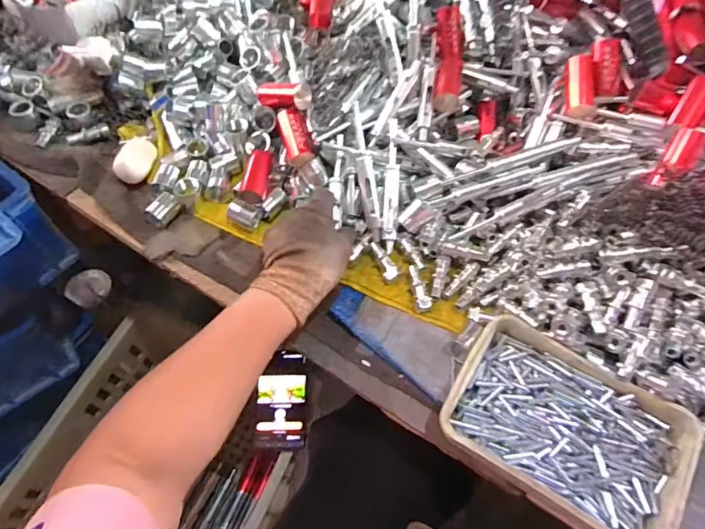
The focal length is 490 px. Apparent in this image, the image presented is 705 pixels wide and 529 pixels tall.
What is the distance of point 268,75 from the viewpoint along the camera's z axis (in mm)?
640

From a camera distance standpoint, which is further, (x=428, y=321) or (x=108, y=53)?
(x=108, y=53)

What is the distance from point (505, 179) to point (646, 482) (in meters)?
0.323

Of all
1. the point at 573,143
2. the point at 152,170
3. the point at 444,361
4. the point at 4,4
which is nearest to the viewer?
the point at 444,361

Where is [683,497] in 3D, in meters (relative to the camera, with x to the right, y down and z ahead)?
(0.272, 0.191, 0.403)

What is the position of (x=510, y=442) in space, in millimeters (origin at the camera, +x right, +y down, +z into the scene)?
(143, 161, 443)

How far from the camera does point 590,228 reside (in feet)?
1.676

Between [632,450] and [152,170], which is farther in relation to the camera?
[152,170]

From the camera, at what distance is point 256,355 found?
45.4 centimetres

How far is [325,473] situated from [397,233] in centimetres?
33.2

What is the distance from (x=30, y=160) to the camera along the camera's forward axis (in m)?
0.634

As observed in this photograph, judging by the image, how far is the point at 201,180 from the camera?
0.595 metres

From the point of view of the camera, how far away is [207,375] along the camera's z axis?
1.420 ft

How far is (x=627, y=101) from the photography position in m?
0.555

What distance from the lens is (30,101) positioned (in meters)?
0.649

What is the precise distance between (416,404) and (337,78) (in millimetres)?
403

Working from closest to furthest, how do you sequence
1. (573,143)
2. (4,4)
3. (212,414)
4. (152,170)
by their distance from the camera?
(212,414), (573,143), (152,170), (4,4)

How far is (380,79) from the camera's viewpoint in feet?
2.031

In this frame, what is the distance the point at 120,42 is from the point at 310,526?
69.0 centimetres

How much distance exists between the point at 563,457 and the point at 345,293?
0.259 m

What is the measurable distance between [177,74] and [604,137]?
0.543 metres

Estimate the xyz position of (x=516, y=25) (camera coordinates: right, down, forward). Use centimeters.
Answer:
(20.7, -30.2, 61.9)

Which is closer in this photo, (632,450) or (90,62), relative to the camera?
(632,450)
